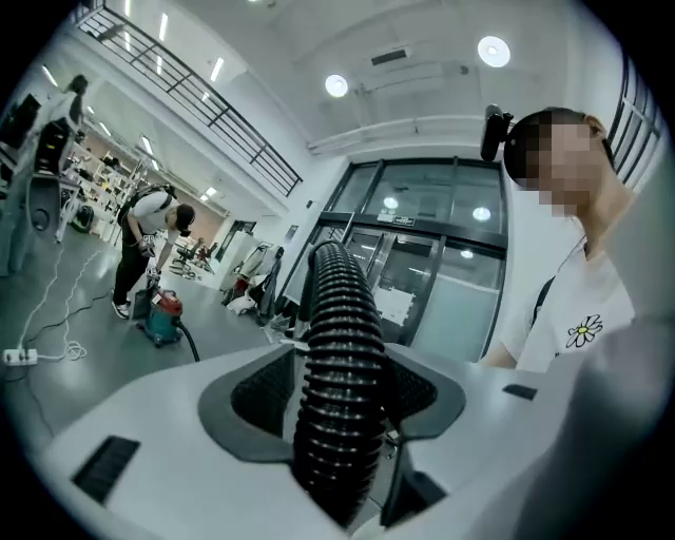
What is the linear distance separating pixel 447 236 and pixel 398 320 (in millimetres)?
1449

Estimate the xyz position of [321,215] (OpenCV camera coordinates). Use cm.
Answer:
(-34.3, -123.8, 369.7)

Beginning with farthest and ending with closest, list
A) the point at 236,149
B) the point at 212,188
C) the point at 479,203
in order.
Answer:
the point at 212,188 > the point at 236,149 > the point at 479,203

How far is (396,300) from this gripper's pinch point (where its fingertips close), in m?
2.33

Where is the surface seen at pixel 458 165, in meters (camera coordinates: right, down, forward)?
(2.591, -2.169, 2.535)

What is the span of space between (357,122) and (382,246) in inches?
139.17

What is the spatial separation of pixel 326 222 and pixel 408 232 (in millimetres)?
1891

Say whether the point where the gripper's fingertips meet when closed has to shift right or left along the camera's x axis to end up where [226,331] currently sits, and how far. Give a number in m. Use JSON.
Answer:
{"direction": "left", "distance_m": 1.557}

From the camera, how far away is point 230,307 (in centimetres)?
270.7

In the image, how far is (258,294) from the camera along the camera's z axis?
9.529 feet

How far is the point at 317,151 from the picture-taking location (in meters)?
4.24

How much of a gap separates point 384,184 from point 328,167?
1708 millimetres

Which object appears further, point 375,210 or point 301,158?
point 301,158

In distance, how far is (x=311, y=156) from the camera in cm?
445.5

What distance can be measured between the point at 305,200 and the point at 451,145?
11.615 feet

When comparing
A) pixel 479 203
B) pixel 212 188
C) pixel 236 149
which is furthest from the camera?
pixel 212 188

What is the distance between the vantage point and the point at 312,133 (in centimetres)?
401.9

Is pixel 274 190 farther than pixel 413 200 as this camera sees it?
Yes

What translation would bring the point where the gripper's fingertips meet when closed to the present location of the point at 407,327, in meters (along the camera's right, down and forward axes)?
(0.976, 0.768, 1.890)

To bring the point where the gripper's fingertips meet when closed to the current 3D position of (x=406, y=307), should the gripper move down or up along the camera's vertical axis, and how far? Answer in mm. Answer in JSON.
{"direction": "down", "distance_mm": 513}

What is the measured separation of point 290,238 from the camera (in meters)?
3.54

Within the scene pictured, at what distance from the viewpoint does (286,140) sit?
3.66 meters

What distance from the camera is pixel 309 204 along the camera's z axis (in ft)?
11.95

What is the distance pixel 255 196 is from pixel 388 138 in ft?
11.42

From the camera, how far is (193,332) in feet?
4.67

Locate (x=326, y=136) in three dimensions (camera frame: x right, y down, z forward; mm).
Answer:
(-279, -4036, 4105)
